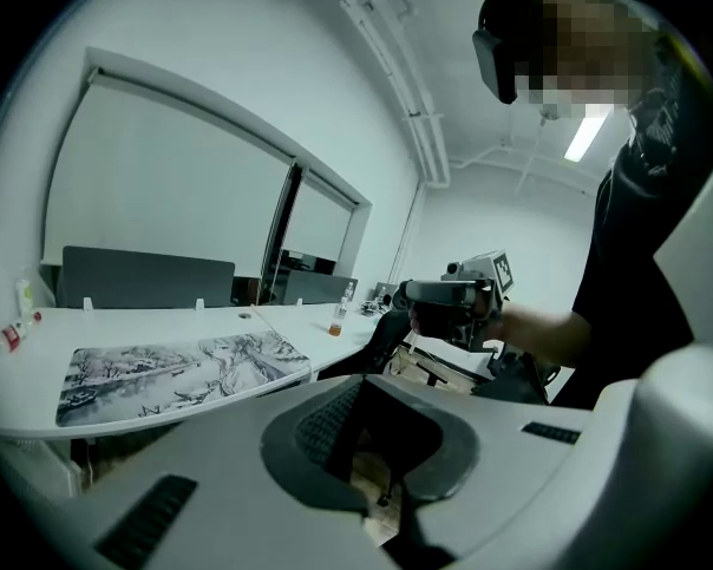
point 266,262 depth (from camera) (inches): 32.6
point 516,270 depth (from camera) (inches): 79.2
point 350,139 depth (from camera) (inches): 37.7
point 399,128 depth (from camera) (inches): 55.2
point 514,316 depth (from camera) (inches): 8.5
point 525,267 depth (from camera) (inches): 77.0
